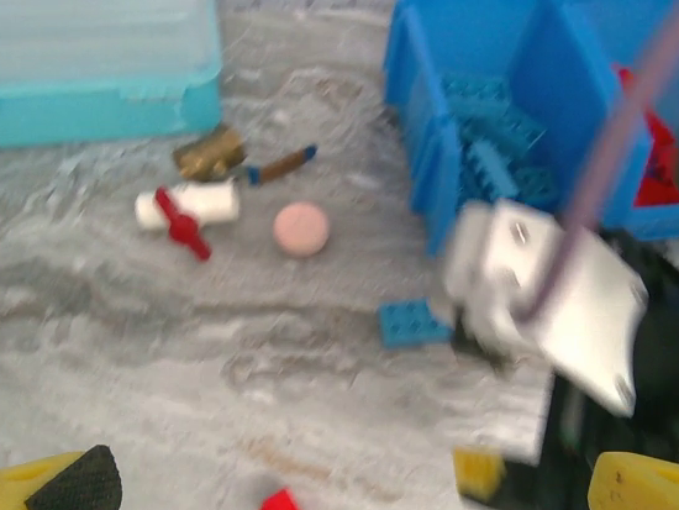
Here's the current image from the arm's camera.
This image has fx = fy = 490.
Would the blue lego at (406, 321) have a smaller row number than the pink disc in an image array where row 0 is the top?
no
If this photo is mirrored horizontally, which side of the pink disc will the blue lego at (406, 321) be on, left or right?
left
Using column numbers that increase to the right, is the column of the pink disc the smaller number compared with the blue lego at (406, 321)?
yes
